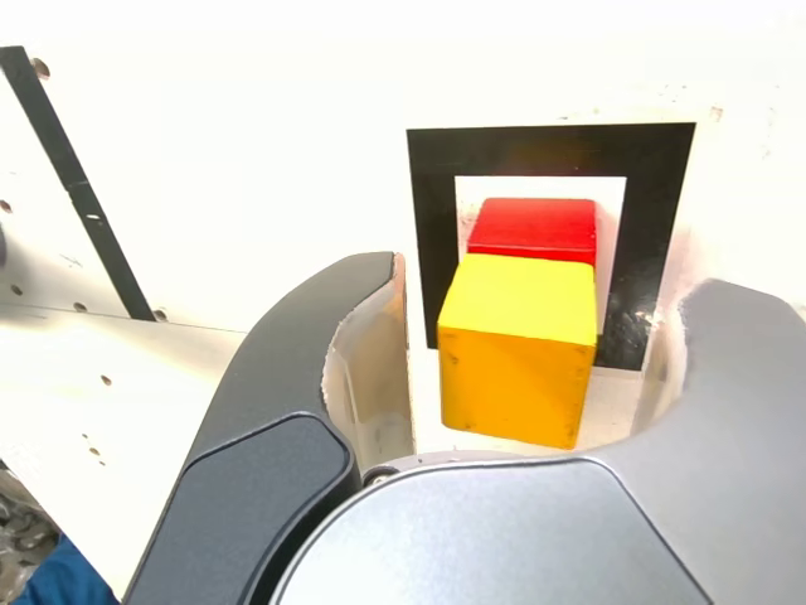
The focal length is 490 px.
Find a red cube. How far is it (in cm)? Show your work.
Pixel: (535, 230)
Endpoints: (476, 221), (597, 232)
Span in the image = √((597 − 476)² + (232 − 221)²) = 121 px
Actual span ≈ 4.0 cm
Depth = focal length × actual span ÷ span in the image = 490 × 4.0 ÷ 121 = 16.2 cm
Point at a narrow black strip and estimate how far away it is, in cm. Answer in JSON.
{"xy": [63, 165], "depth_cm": 24.7}
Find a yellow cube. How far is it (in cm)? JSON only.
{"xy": [519, 333], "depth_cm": 12.5}
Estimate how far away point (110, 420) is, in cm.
38.5
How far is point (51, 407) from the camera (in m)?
0.404
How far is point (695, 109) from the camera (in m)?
0.155
